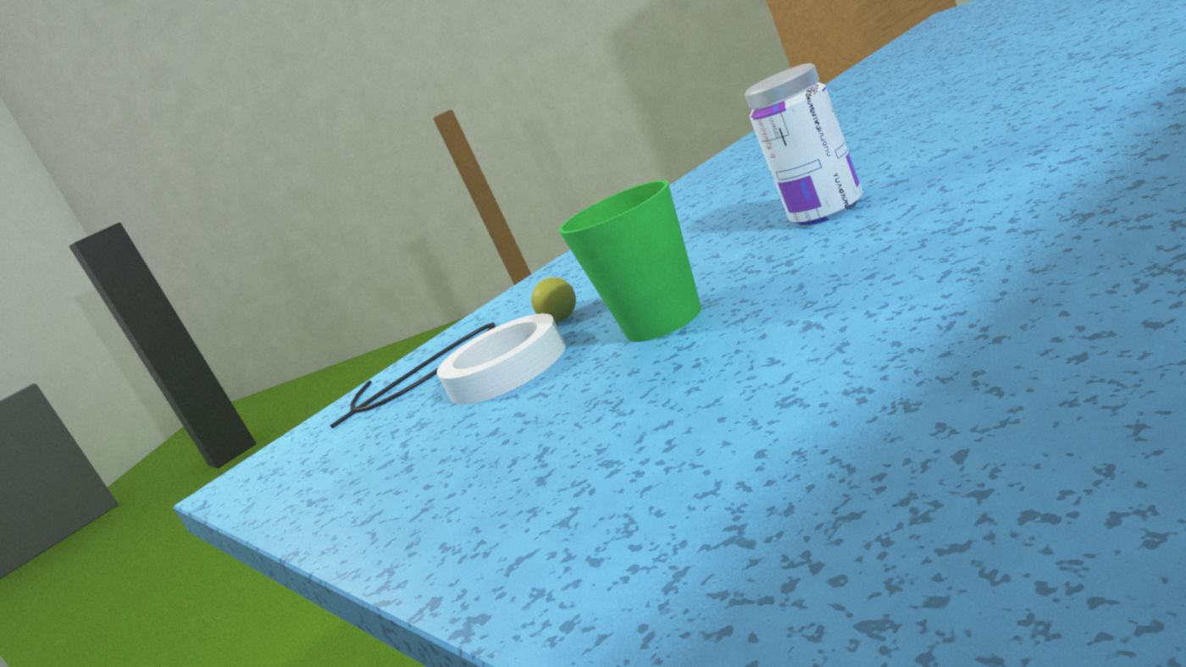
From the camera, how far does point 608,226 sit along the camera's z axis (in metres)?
0.635

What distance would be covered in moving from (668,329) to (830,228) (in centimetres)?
17.0

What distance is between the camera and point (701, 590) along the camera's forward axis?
1.236 ft

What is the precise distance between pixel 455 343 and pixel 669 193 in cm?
32.2

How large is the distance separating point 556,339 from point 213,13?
3454 millimetres

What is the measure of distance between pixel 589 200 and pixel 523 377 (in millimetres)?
2928

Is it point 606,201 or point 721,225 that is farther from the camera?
point 721,225

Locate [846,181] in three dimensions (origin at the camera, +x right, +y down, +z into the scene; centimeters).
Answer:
(20.4, -12.2, 74.7)

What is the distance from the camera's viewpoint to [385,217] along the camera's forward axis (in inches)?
149.87

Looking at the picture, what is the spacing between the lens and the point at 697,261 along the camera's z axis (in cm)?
81.2

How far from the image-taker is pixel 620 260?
64.7cm

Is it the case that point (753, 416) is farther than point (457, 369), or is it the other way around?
point (457, 369)

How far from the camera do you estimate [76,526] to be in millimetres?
3428

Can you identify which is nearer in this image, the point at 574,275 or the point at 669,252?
the point at 669,252

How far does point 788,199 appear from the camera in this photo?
0.763 m

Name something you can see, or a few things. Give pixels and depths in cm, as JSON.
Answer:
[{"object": "jar", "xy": [804, 146], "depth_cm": 73.2}]

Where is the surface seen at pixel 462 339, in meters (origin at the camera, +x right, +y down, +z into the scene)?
(-0.127, 0.006, 0.900)

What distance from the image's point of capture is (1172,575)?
0.283m
